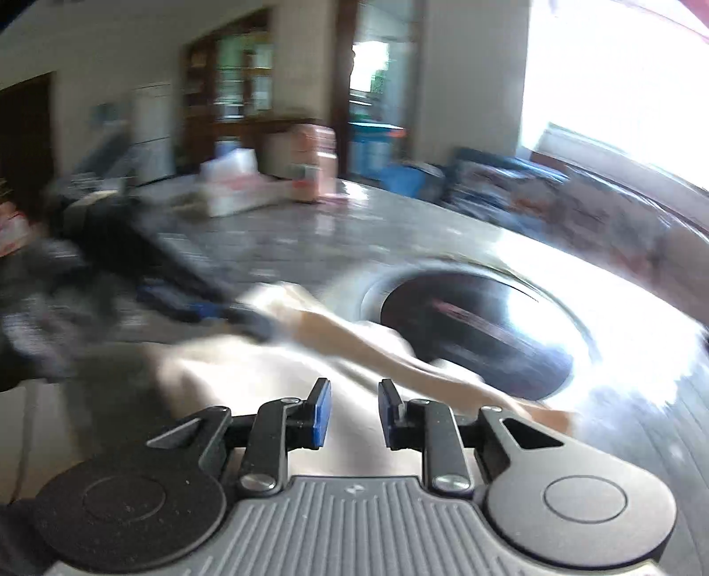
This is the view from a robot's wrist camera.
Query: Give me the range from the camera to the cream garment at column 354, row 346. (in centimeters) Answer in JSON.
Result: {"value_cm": 25.5}
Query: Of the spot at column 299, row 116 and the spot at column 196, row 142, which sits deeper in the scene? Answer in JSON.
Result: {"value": "spot at column 196, row 142"}
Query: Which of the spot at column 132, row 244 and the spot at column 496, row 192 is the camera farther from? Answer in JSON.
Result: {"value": "spot at column 496, row 192"}
